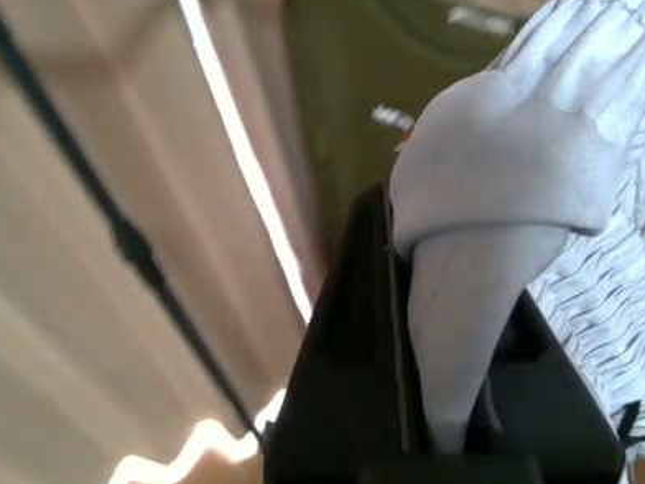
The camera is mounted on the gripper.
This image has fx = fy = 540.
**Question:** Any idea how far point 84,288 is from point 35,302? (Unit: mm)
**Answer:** 71 mm

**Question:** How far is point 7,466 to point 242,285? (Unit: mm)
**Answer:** 559 mm

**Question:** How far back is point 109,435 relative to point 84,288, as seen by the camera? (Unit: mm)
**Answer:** 233 mm

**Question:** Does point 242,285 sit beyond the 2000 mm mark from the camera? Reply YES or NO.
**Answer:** NO

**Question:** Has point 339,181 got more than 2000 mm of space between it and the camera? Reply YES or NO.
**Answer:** NO

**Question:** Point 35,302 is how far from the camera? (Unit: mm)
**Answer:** 823 mm

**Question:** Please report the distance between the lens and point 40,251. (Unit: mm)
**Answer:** 793 mm

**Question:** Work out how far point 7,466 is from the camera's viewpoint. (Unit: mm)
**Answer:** 1043 mm

